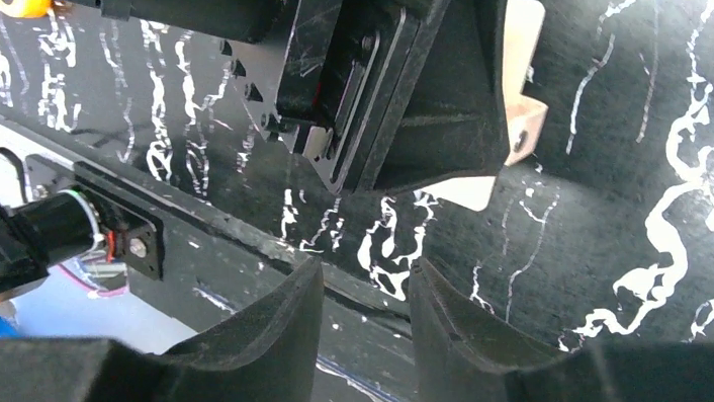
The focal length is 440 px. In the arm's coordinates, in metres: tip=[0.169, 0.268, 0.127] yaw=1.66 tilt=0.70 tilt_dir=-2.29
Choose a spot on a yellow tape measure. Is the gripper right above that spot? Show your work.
Yellow tape measure: at (19, 3)
Where the gripper would land: (467, 175)
Gap right in the picture ~ -0.358 m
Gap up in the picture ~ 0.096 m
Picture right, in the arm's axes = (cos(yaw), sin(yaw)) = (cos(1.66), sin(1.66)) = (-0.089, 0.996)
Picture up, in the arm's axes = (-sin(yaw), cos(yaw)) = (-0.996, -0.089)
Move = gap right * picture right + gap up * picture up = -0.358 * (-0.089, 0.996) + 0.096 * (-0.996, -0.089) = (-0.064, -0.365) m
Goal = tip + move = (0.169, 0.268) + (-0.064, -0.365) = (0.105, -0.097) m
Distance to move = sqrt((-0.064)**2 + (-0.365)**2) = 0.371 m
Lined up (within 0.02 m)? 0.371 >= 0.02, so no
